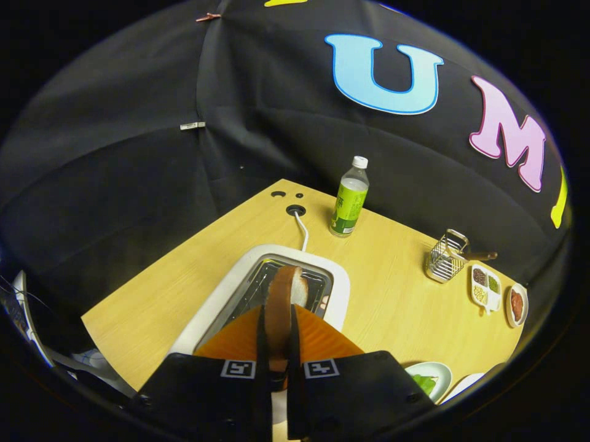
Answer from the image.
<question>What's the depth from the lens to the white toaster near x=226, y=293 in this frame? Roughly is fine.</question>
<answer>163 millimetres</answer>
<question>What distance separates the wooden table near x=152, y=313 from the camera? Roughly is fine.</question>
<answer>270 millimetres</answer>
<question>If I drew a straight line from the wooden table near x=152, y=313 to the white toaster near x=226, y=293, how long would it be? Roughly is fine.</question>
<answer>261 millimetres</answer>
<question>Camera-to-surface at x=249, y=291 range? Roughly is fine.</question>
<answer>171 millimetres</answer>
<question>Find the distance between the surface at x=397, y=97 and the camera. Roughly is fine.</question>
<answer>382 millimetres</answer>
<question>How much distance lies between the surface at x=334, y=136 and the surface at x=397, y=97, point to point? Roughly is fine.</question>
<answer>243 millimetres</answer>
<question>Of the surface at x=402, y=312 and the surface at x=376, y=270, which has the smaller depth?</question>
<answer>the surface at x=402, y=312</answer>
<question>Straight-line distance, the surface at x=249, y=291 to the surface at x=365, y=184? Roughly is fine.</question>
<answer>342 millimetres</answer>
